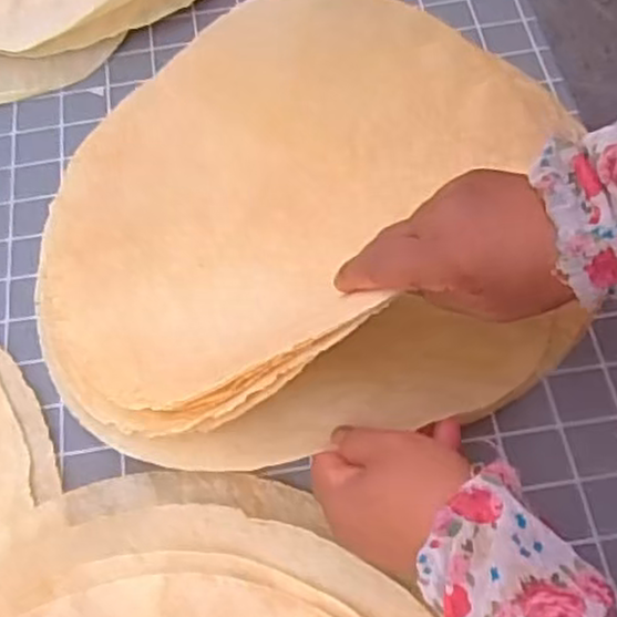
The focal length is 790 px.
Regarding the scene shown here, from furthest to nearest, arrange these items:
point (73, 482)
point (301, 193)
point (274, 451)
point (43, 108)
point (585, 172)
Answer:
point (43, 108), point (301, 193), point (73, 482), point (274, 451), point (585, 172)

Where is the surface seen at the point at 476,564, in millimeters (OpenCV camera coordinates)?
(69, 105, 337)

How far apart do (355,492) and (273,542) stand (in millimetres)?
106

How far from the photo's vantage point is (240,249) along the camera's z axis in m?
0.564

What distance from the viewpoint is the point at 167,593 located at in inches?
18.33

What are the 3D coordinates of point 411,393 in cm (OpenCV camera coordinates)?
(6.1, 5.0, 47.7)

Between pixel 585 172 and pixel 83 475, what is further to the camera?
pixel 83 475

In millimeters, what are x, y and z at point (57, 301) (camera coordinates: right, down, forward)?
(-177, -5, 551)

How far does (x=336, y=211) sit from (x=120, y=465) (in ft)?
0.744

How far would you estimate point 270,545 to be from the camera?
47.2 centimetres

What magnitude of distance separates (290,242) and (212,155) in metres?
0.097

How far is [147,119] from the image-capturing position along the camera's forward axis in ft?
1.985

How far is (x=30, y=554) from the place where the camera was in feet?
1.555

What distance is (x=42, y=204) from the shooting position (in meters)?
0.604

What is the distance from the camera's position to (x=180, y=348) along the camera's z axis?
50.9 centimetres

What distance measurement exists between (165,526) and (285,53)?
1.117 ft

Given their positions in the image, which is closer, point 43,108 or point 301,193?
point 301,193

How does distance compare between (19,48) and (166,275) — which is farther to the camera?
(19,48)

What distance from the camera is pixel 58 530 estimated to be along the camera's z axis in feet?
1.573

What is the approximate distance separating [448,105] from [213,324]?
0.788 feet

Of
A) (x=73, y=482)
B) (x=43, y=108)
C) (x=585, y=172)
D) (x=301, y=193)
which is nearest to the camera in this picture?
(x=585, y=172)

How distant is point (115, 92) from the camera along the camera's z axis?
0.651 m

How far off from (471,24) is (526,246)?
35.6 cm
